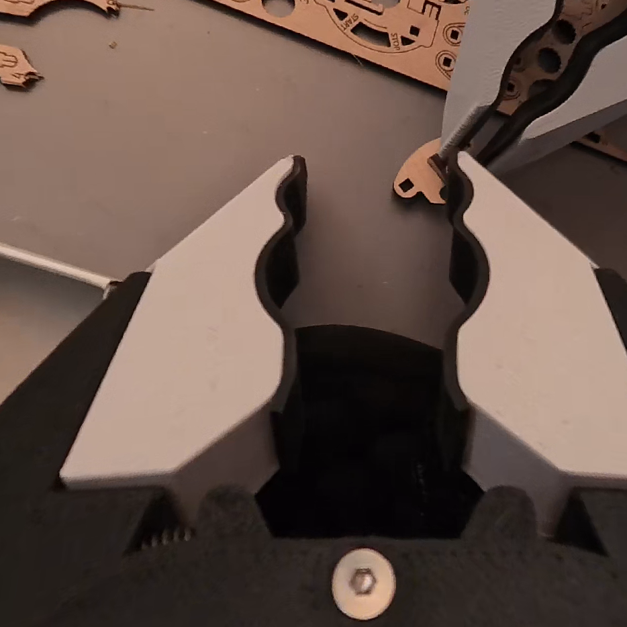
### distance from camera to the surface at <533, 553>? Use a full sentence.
The estimated depth of the surface at <533, 553> from the camera is 5.6 cm.

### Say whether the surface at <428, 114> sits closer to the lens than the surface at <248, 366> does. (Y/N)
N

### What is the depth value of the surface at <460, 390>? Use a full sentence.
Relative to the camera, the surface at <460, 390> sits at a depth of 7.4 cm.

